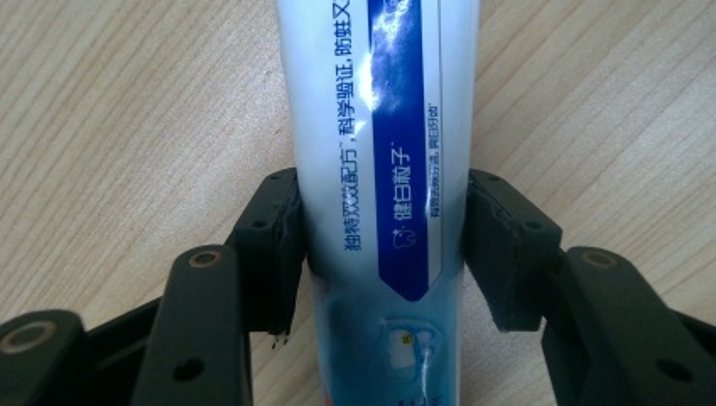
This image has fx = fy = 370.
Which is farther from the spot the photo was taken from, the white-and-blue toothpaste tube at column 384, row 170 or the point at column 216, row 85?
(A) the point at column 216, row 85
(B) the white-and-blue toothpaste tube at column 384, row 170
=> A
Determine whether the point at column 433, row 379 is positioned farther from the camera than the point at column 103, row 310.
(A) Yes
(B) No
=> B
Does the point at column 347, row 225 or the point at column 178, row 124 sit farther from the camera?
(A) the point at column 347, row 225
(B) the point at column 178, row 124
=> B
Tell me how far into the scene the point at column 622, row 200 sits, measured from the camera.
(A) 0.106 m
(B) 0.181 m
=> A
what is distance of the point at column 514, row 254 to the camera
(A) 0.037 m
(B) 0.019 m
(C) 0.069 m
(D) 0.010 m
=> C
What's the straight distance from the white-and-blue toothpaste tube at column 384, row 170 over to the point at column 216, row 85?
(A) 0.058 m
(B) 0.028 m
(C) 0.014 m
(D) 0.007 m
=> A
